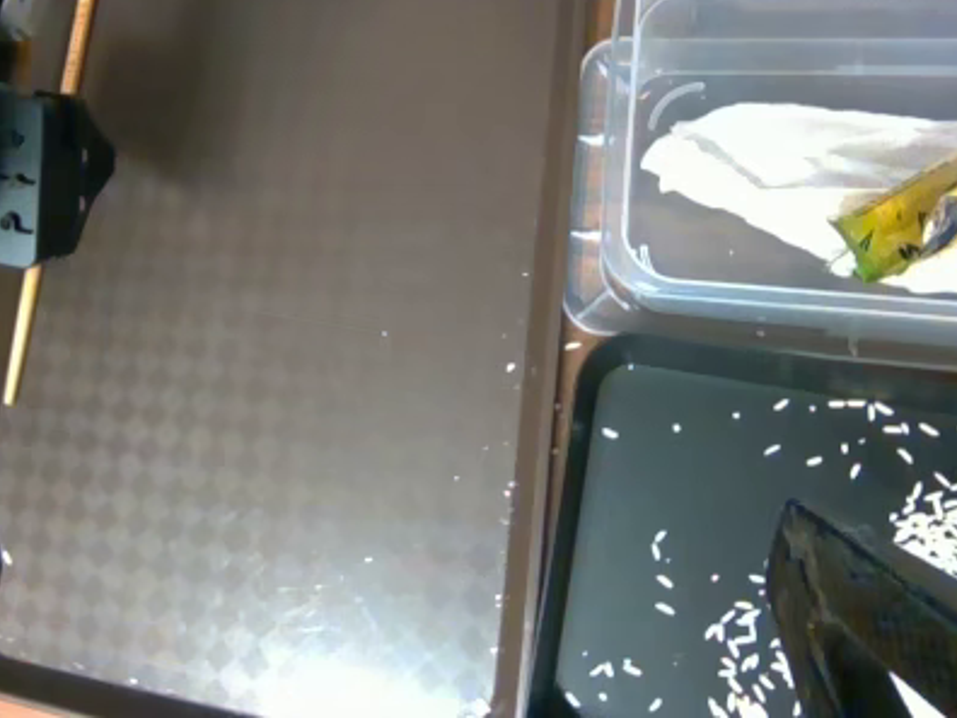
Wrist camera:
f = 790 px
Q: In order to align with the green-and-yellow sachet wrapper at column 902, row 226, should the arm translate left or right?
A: right
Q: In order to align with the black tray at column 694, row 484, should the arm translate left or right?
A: right
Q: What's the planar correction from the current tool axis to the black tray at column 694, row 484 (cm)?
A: 13.4 cm right, then 14.4 cm down
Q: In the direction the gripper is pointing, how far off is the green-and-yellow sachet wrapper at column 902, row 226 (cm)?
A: ~20.0 cm
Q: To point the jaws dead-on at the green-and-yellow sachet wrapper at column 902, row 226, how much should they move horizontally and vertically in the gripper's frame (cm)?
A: 19.5 cm right, then 3.1 cm down
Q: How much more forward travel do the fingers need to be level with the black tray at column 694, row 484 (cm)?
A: ~19.3 cm
